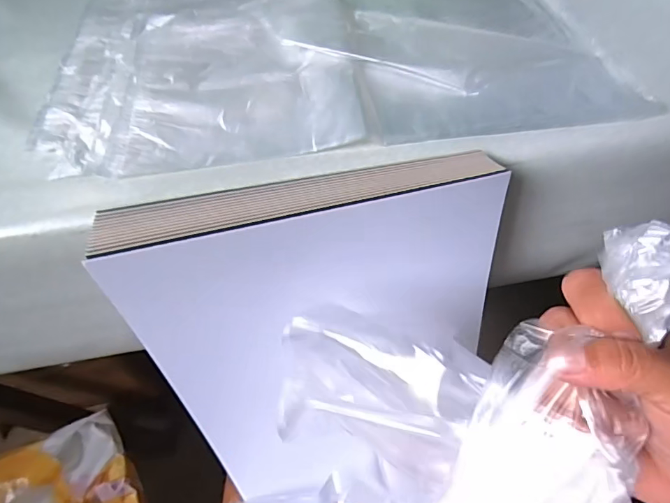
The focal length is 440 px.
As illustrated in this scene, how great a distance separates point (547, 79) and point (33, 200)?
0.386 meters

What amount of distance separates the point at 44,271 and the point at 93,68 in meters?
0.189

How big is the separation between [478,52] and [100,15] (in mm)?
383

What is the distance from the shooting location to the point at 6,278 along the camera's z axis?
0.337 m

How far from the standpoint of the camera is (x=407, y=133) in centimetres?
32.3

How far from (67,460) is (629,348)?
28.49 inches

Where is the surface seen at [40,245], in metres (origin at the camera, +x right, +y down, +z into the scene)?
(-0.194, -0.004, 0.310)

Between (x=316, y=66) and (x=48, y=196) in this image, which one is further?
(x=316, y=66)

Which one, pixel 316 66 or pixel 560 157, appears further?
pixel 316 66

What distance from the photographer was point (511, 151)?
1.008ft

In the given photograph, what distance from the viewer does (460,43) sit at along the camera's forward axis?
1.251 feet

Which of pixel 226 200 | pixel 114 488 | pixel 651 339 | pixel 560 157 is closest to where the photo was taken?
pixel 651 339

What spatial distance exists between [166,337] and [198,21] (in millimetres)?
308

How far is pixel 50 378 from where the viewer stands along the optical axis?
81.2 centimetres

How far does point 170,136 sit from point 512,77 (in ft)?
0.892

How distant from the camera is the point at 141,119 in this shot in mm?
355

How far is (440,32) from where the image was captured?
1.300 feet

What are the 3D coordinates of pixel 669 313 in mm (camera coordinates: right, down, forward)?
(137, 25, 171)

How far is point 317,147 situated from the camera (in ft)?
1.046

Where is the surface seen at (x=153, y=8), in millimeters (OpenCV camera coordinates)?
(-189, -256, 476)

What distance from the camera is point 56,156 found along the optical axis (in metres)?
0.336

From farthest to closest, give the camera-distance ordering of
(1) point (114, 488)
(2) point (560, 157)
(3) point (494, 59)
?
(1) point (114, 488) > (3) point (494, 59) > (2) point (560, 157)

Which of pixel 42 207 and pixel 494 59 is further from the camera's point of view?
pixel 494 59
